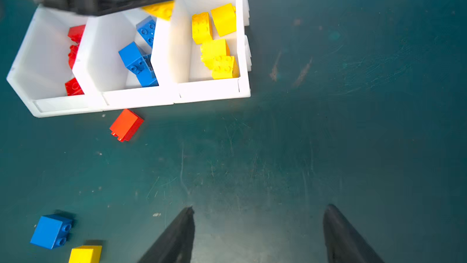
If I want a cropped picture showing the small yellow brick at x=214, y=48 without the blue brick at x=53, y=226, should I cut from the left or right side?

left

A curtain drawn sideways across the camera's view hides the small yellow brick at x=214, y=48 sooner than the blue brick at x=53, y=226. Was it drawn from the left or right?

right

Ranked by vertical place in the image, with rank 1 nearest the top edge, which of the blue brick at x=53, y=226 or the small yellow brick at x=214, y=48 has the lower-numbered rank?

the small yellow brick

